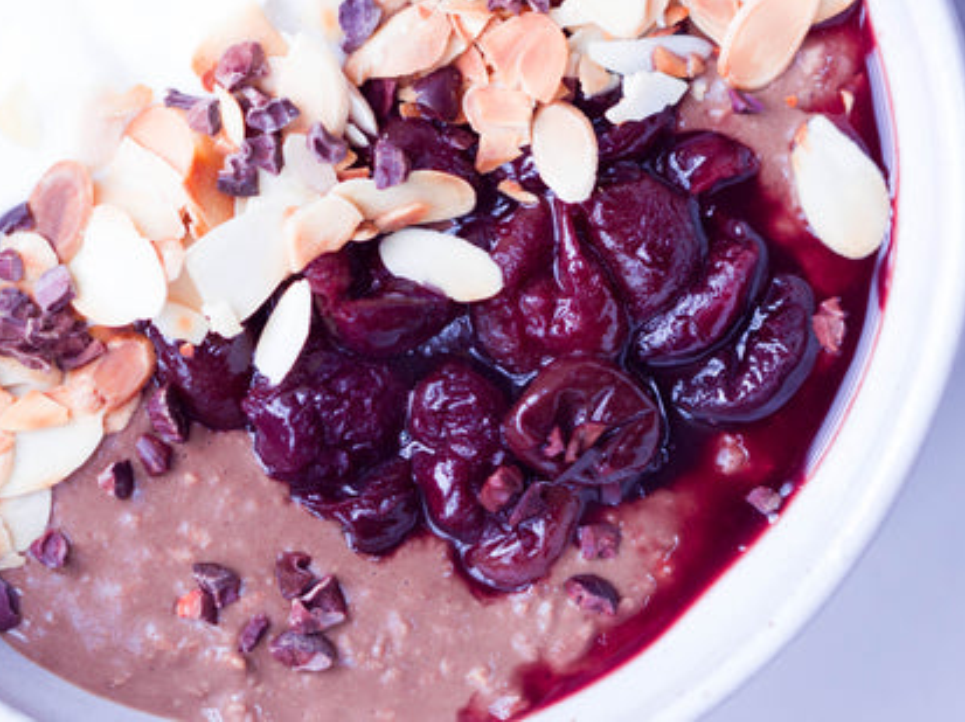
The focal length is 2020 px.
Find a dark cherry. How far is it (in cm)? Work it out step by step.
Pixel: (554, 309)
Edge pixels: (491, 358), (601, 267)
Span in the image = sqrt((601 - 491)^2 + (358 - 267)^2) = 143 px
Physical span ≈ 1.6 cm
Distance = focal length * physical span / span in the image = 2020 * 1.6 / 143 = 22.6 cm
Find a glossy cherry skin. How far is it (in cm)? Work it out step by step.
Pixel: (587, 426)
Edge pixels: (505, 417), (664, 435)
Span in the image = sqrt((664 - 505)^2 + (435 - 417)^2) = 160 px
Physical span ≈ 1.8 cm
Distance = focal length * physical span / span in the image = 2020 * 1.8 / 160 = 22.7 cm
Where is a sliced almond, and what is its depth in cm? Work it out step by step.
Pixel: (839, 190)
Edge pixels: (807, 120), (868, 255)
Span in the image = sqrt((868 - 807)^2 + (255 - 120)^2) = 148 px
Physical span ≈ 1.7 cm
Distance = focal length * physical span / span in the image = 2020 * 1.7 / 148 = 23.2 cm
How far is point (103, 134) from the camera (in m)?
0.23
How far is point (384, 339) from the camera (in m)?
0.23
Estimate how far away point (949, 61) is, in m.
0.22
